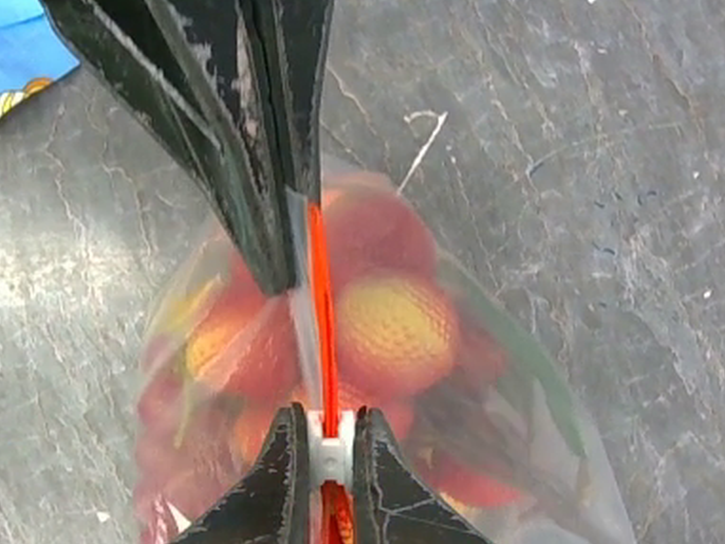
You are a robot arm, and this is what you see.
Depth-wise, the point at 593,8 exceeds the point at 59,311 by 0.091 m.
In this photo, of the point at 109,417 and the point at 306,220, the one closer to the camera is the point at 306,220.
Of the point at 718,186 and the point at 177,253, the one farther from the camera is the point at 718,186.
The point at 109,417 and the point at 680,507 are 0.315 m apart.
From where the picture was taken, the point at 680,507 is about 0.408 m away.
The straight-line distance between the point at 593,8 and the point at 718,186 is 0.131 m.
